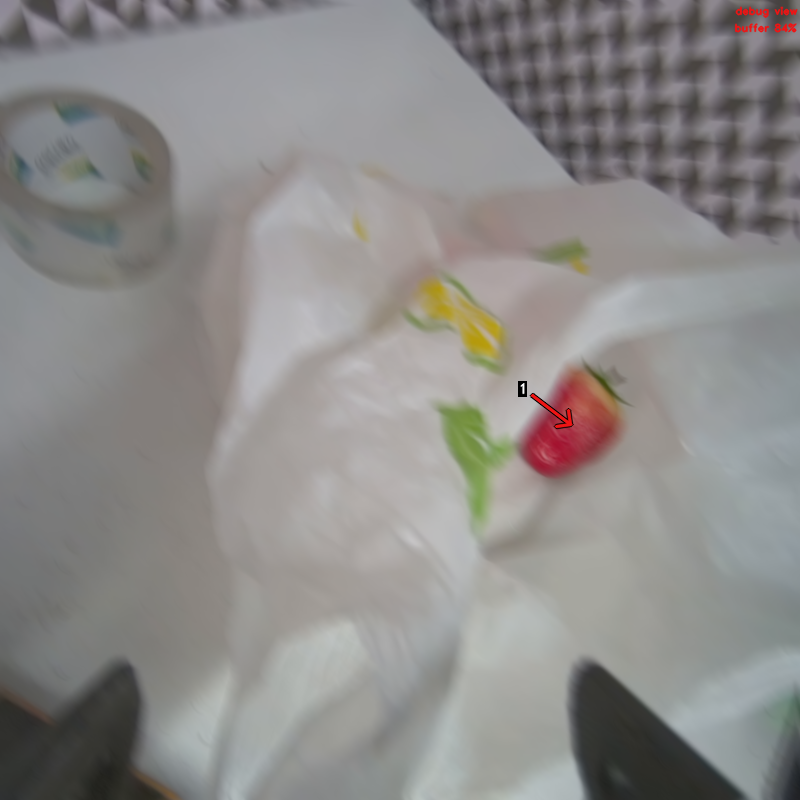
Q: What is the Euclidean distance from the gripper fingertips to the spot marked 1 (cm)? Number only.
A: 26.7
